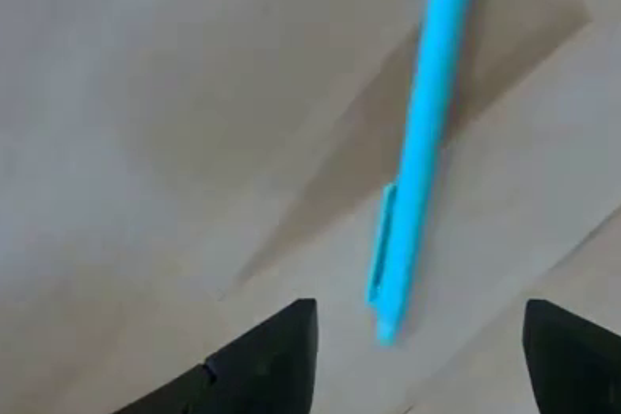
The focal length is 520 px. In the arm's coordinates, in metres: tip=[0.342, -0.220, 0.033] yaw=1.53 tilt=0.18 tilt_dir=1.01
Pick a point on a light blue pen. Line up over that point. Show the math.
Light blue pen: at (415, 154)
Where the gripper would land: (394, 234)
Error right in the picture ≈ 0.006 m
Error up in the picture ≈ 0.024 m
Picture right, in the arm's axes = (cos(yaw), sin(yaw)) = (cos(1.53), sin(1.53)) = (0.041, 0.999)
Picture up, in the arm's axes = (-sin(yaw), cos(yaw)) = (-0.999, 0.041)
Move = error right × picture right + error up × picture up = 0.006 × (0.041, 0.999) + 0.024 × (-0.999, 0.041) = (-0.024, 0.007) m
Goal = tip + move = (0.342, -0.220) + (-0.024, 0.007) = (0.318, -0.213) m
Length of the move = √((-0.024)² + 0.007²) = 0.025 m
Already lined up (within 0.02 m)? 0.025 ≥ 0.02, so no
